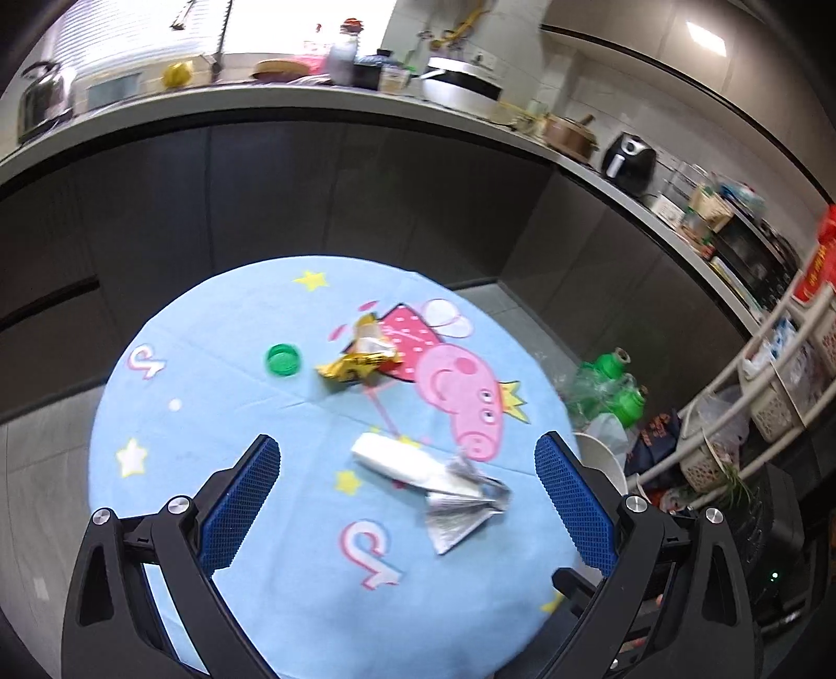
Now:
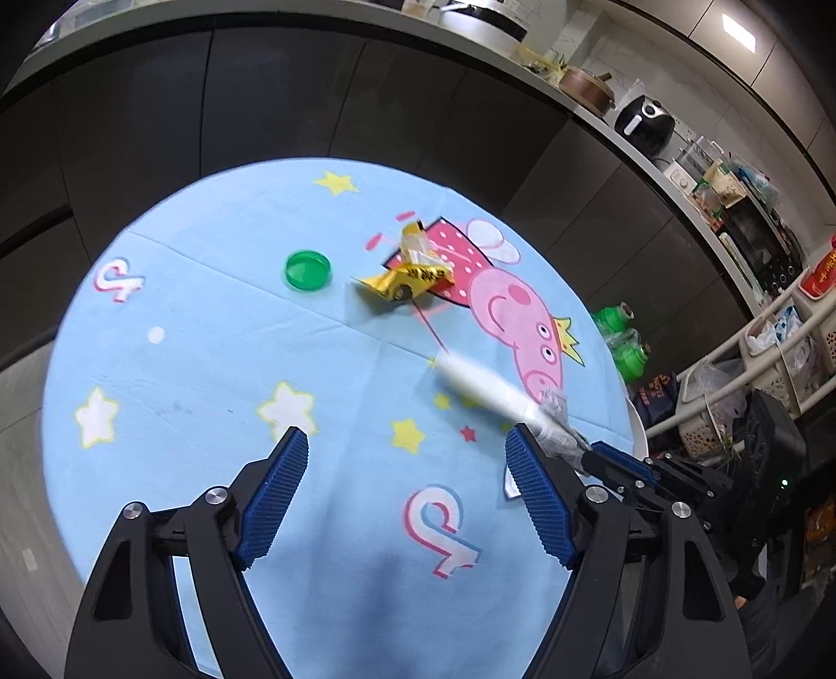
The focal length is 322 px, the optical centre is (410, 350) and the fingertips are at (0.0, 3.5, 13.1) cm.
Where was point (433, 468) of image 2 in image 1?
[368, 507]
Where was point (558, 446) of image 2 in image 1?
[466, 497]
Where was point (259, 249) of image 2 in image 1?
[248, 342]
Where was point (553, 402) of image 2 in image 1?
[458, 464]
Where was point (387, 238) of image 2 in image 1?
[349, 329]
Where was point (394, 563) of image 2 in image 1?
[330, 574]
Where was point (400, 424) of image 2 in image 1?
[343, 474]
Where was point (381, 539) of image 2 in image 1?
[321, 556]
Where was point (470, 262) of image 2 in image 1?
[421, 342]
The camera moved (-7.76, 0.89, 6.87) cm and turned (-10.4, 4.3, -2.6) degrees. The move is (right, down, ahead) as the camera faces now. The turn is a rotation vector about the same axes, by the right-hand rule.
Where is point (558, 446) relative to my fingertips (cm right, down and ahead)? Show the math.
In image 1: (466, 497)
Lens distortion: too large to triangulate
Estimated depth ≈ 20.1 cm
Right of the camera ≈ 10.4 cm
Down from the camera ≈ 6.7 cm
From the fingertips = (right, down, depth) - fingertips = (10.4, 6.7, 20.1) - (0.0, 3.5, 13.1) = (10.4, 3.2, 7.0) cm
Would the fingertips close on that exact spot? no
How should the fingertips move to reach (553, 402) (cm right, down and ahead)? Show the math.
In image 1: (458, 464)
Lens distortion: small
With the camera's turn undone = (458, 464) rotated by (10.4, -4.3, 2.6) degrees = (428, 402)
Disparity in x = 428 - 553 = -125 px
Pixels from centre = 428 - 410 = 18 px
Depth = (focal length · move right - pixels from centre · move ahead) / disparity = (322 · (-7.76) - 18 · 6.87) / (-125) = (-2498.72 - 123.66) / (-125) = -2622.38 / (-125) = 21.0 cm
Right of the camera ≈ 10.1 cm
Down from the camera ≈ 3.7 cm
From the fingertips = (right, down, depth) - fingertips = (10.1, 3.7, 21.0) - (0.0, 3.5, 13.1) = (10.1, 0.2, 7.9) cm
Would the fingertips close on that exact spot? no
